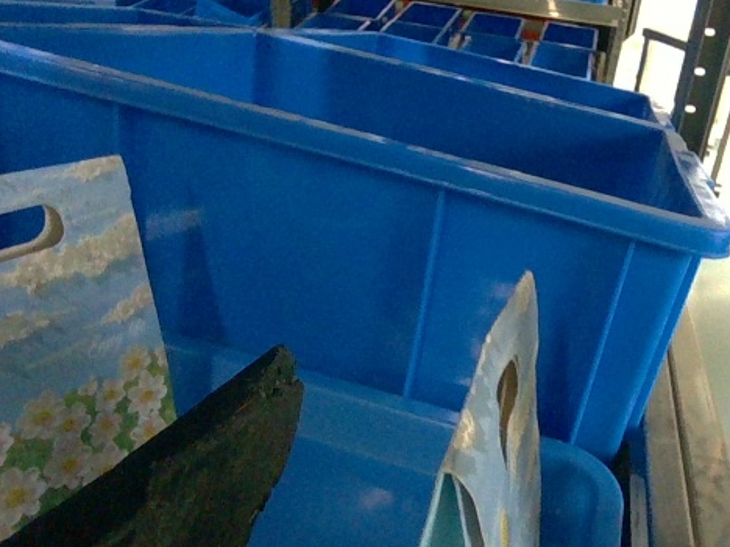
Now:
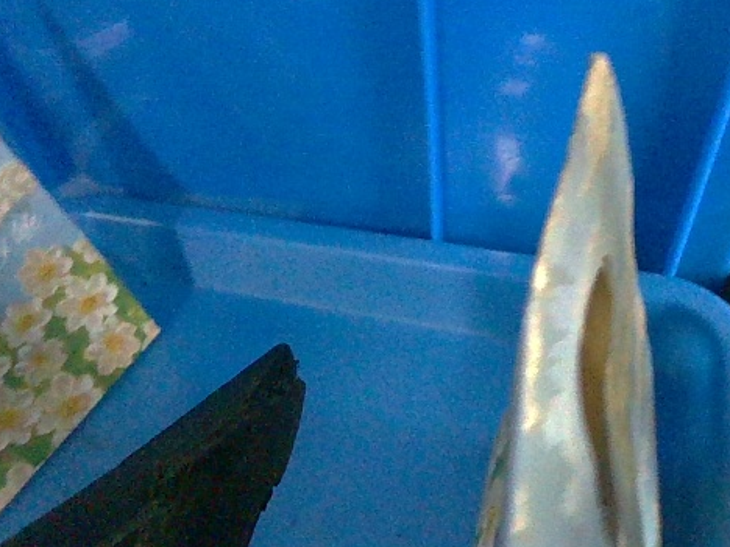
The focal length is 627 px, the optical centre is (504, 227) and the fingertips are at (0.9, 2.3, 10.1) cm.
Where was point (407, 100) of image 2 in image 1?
[408, 297]
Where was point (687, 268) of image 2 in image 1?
[582, 440]
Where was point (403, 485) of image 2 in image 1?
out of view
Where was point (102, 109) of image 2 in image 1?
[195, 267]
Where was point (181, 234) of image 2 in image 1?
[215, 364]
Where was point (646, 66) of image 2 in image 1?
[561, 294]
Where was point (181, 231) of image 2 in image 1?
[216, 362]
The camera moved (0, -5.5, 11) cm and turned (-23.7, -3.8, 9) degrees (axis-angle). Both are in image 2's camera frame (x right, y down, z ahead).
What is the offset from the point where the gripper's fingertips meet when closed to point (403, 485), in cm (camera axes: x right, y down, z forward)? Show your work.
In image 1: out of view, so can't triangulate
Depth: about 22.2 cm
Right of the camera = (x - centre x) * depth / focal length = (403 - 504) * 22.2 / 627 = -3.6 cm
Down from the camera = (y - centre y) * depth / focal length = (485 - 227) * 22.2 / 627 = 9.1 cm
From the fingertips = (right, down, depth) - fingertips = (-3.6, 9.1, 22.2) - (0.9, 2.3, 10.1) = (-4.5, 6.8, 12.1) cm
Between the fingers? no
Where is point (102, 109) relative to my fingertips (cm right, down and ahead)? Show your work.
In image 1: (195, 267)
Lens distortion: small
Without the rotation = (195, 267) rotated by (23.7, 3.8, -9) degrees = (222, 49)
Disparity in x = 222 - 102 = 120 px
Pixels from centre = 222 - 504 = -282 px
Depth = (focal length * move right - pixels from centre * move ahead) / disparity = (627 * 0 - (-282) * 11) / 120 = (0 - (-3102)) / 120 = 3102 / 120 = 25.9 cm
Right of the camera: about -16.9 cm
Down from the camera: about -4.9 cm
From the fingertips = (right, down, depth) - fingertips = (-16.9, -4.9, 25.9) - (0.9, 2.3, 10.1) = (-17.8, -7.2, 15.8) cm
Between the fingers? no
